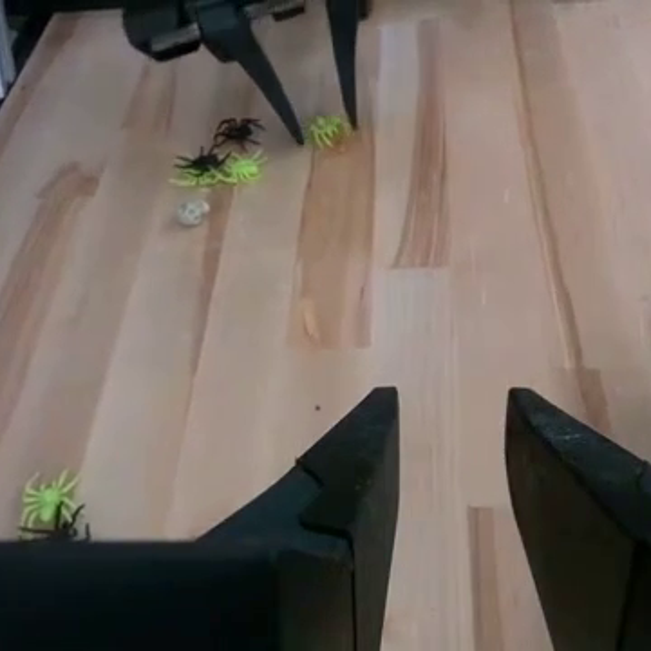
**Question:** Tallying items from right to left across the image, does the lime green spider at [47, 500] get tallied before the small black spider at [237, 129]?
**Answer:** No

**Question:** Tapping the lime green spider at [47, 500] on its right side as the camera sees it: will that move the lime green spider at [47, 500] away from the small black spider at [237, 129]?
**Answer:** Yes

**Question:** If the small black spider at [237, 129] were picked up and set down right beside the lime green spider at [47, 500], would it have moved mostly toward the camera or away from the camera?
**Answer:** Toward the camera

